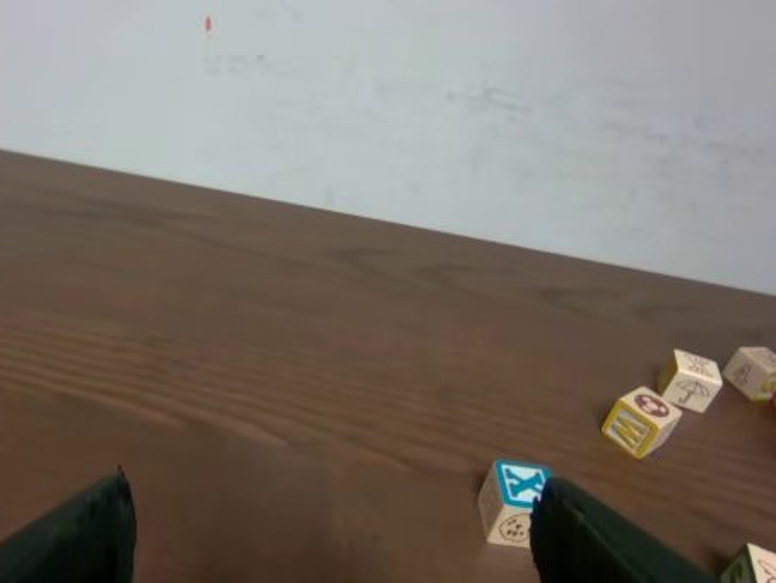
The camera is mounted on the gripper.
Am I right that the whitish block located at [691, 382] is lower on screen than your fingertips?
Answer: no
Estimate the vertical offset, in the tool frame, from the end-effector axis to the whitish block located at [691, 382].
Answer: down by 14.7cm
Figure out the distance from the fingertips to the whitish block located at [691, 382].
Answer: about 39.1cm
